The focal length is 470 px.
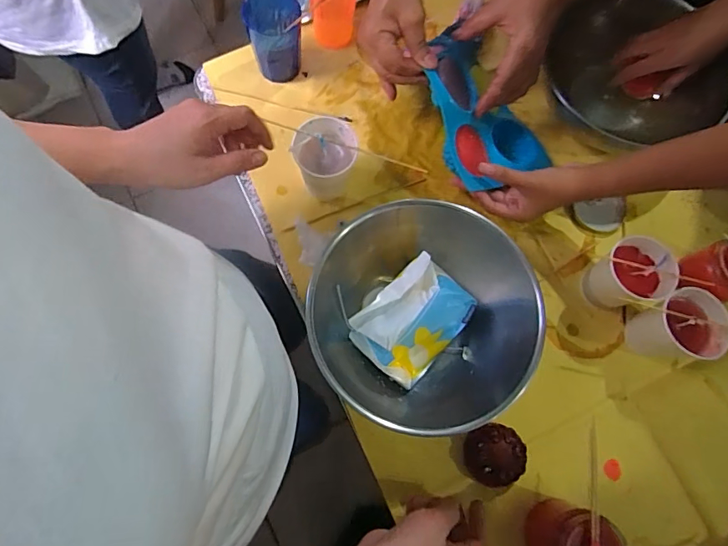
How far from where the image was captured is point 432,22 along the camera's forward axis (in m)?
0.698

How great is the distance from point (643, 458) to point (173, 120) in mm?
594

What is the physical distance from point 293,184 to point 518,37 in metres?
0.305

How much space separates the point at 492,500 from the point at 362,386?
0.608ft

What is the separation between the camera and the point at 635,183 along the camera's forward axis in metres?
0.488

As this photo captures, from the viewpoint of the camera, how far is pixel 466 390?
1.697 feet

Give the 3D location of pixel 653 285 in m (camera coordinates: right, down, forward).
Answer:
(0.318, 0.014, 0.518)

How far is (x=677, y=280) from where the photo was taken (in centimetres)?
49.6

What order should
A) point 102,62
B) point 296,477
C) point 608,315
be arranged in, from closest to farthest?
point 608,315 < point 102,62 < point 296,477

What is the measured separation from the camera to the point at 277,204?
590 mm

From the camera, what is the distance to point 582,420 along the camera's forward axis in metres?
0.530

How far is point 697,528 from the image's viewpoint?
503 mm

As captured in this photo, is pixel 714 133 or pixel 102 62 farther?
pixel 102 62

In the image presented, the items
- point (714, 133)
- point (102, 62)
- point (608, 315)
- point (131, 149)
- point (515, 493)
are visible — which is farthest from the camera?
point (102, 62)

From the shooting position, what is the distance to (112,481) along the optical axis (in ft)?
0.500

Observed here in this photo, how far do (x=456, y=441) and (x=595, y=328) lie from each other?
0.216m

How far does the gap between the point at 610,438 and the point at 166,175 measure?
0.535m

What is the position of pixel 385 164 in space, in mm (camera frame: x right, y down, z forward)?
(27, -138, 598)

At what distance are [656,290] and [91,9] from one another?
880mm

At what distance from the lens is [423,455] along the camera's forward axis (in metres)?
0.513

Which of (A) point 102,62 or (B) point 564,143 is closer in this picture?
(B) point 564,143

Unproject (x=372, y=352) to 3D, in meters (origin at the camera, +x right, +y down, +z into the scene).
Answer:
(0.009, 0.083, 0.489)

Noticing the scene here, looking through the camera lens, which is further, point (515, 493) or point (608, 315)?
point (608, 315)
